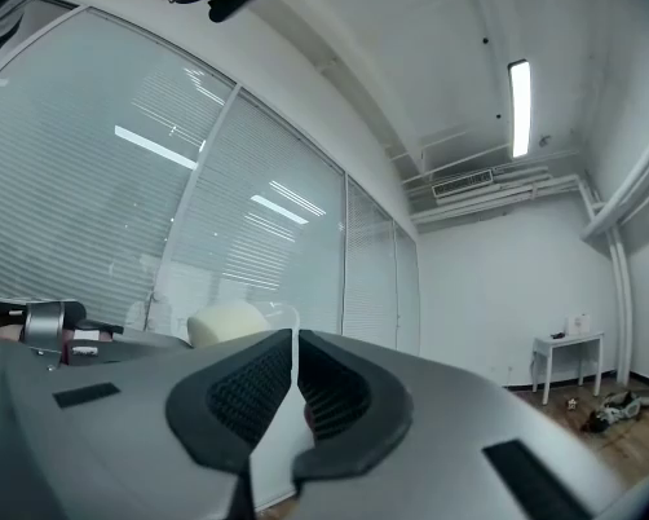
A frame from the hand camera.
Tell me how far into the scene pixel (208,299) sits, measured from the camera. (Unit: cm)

Estimated at 69.9 cm.

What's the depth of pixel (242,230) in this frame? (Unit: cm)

It's about 85.1 cm away.

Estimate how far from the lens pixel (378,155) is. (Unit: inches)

Estimated at 96.5 in.

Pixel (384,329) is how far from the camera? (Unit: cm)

Close to 187.2 cm.

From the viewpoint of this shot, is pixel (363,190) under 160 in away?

Yes.

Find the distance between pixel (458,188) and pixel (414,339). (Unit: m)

Close to 2.255 m.

